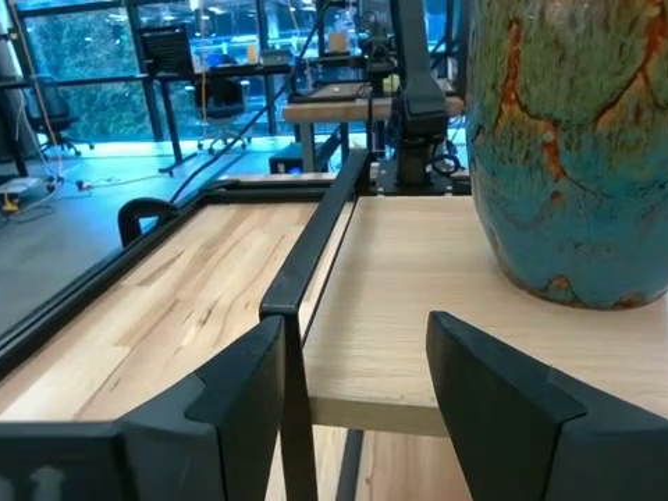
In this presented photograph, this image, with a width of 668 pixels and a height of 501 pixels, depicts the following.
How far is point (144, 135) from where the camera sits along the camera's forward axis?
474.5 centimetres

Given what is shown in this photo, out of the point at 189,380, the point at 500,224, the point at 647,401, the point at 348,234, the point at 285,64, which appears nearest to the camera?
the point at 189,380

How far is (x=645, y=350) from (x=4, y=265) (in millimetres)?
3636

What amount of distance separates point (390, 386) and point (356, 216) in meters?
0.16

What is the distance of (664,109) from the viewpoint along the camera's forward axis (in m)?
0.12

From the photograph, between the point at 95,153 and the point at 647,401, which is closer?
the point at 647,401

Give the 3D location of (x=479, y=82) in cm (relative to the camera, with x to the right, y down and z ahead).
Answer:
(4.8, -5.6, 15.3)

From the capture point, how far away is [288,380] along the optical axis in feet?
0.43

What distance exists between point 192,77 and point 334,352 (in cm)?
434.9

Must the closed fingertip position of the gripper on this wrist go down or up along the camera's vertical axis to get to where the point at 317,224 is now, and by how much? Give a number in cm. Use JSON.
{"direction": "up", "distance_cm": 3.0}

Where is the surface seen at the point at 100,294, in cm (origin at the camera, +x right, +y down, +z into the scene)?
(-28.7, 5.4, 53.8)

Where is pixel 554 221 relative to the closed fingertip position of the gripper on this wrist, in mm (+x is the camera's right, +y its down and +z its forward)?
(67, -29, 40)

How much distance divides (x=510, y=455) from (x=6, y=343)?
1.638 ft

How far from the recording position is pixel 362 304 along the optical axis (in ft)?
0.61

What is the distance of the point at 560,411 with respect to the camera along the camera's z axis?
0.06m

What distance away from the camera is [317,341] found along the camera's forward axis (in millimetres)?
164

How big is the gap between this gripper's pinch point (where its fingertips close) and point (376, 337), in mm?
56

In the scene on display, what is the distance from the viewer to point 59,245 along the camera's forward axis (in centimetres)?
317.3

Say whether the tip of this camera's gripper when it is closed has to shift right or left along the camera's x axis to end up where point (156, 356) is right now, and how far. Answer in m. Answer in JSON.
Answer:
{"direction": "left", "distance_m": 0.173}

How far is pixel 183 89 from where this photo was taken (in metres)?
4.50

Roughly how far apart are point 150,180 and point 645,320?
461.4cm

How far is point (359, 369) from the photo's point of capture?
148 millimetres

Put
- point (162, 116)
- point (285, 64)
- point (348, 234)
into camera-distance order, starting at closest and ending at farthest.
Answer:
point (348, 234) < point (285, 64) < point (162, 116)

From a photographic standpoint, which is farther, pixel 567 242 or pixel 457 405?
pixel 567 242

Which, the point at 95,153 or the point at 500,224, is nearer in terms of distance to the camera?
the point at 500,224

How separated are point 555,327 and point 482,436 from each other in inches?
3.92

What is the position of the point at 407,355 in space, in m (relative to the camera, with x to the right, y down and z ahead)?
(0.024, 0.036, 0.153)
